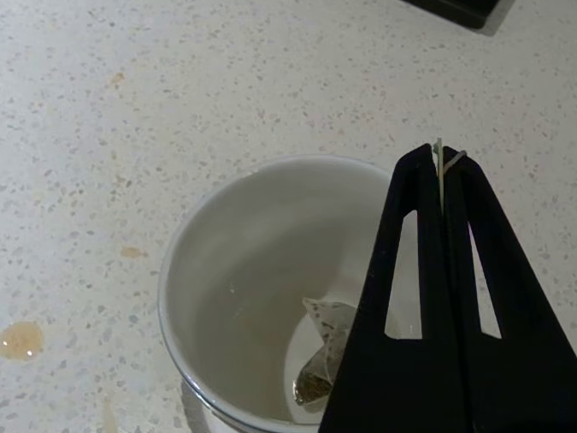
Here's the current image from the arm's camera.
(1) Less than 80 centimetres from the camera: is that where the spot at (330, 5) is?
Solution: yes
